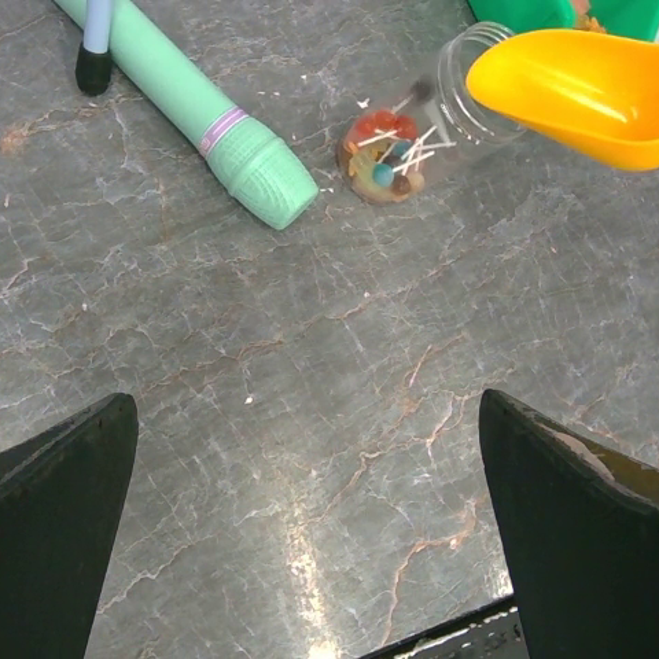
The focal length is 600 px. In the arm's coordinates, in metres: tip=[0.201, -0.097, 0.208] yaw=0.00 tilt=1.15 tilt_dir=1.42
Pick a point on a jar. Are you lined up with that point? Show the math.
Jar: pixel (426, 131)
Going straight down, the gripper lands at: (190, 445)
Gap right in the image: about 0.118 m
Gap up in the image: about 0.178 m
Image right, in the arm's axes = (cos(yaw), sin(yaw)) = (cos(0.00), sin(0.00)) = (1.000, 0.000)
Image up, in the arm's axes = (-sin(yaw), cos(yaw)) = (0.000, 1.000)
Move = gap right * image right + gap up * image up = 0.118 * (1.000, 0.000) + 0.178 * (0.000, 1.000) = (0.118, 0.178) m
Goal = tip + move = (0.201, -0.097) + (0.118, 0.178) = (0.319, 0.081) m
Distance to move = sqrt(0.118^2 + 0.178^2) = 0.214 m
Lined up (within 0.02 m)? 0.214 >= 0.02, so no
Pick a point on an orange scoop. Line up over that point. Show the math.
Orange scoop: pixel (632, 99)
Going straight down, the gripper lands at: (190, 445)
Gap right in the image: about 0.178 m
Gap up in the image: about 0.155 m
Image right, in the arm's axes = (cos(yaw), sin(yaw)) = (cos(0.00), sin(0.00)) = (1.000, 0.000)
Image up, in the arm's axes = (-sin(yaw), cos(yaw)) = (0.000, 1.000)
Move = gap right * image right + gap up * image up = 0.178 * (1.000, 0.000) + 0.155 * (0.000, 1.000) = (0.178, 0.155) m
Goal = tip + move = (0.201, -0.097) + (0.178, 0.155) = (0.379, 0.058) m
Distance to move = sqrt(0.178^2 + 0.155^2) = 0.236 m
Lined up already (within 0.02 m)? 0.236 >= 0.02, so no
